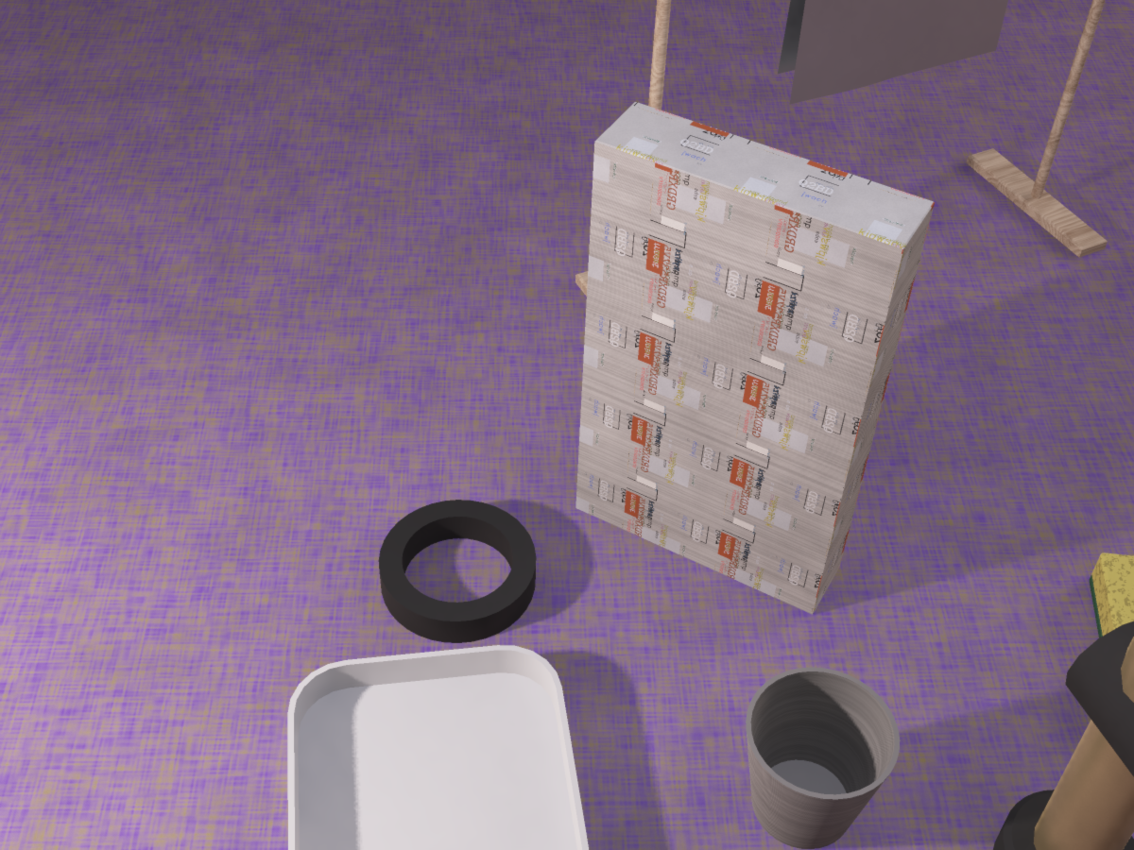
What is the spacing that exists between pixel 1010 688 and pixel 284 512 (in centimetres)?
51.8

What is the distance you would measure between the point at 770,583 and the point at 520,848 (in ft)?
0.85

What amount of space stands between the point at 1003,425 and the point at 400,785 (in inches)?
21.77

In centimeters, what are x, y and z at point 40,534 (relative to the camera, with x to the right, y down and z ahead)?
(-37.4, 7.8, 101.2)

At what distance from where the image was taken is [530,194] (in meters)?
1.32

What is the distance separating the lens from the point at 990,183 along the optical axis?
1.35m

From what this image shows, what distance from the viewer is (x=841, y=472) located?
882 millimetres

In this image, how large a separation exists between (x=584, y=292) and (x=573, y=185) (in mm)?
159

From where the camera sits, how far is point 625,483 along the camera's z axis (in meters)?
1.00

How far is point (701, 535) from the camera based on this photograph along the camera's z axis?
98.9cm

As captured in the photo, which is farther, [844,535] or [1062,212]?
[1062,212]

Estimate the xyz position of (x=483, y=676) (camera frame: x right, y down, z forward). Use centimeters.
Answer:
(-5.5, 16.5, 93.4)

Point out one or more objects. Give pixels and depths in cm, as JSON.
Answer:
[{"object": "cup", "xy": [816, 754], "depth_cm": 89.0}]

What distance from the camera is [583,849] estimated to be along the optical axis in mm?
822

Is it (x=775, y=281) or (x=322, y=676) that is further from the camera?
(x=322, y=676)

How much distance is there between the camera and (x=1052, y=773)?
900 mm

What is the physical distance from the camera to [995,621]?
3.224 ft

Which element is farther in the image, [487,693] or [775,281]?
[487,693]
